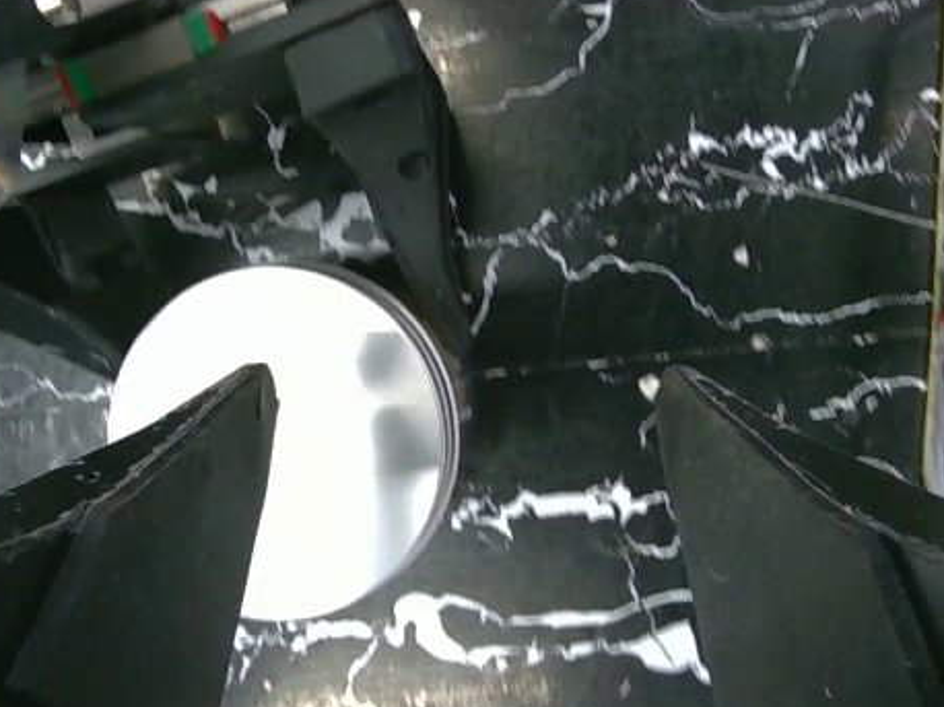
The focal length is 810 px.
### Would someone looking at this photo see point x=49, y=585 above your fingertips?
No.

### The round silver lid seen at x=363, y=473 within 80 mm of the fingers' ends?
Yes.

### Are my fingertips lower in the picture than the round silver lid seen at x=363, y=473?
No.

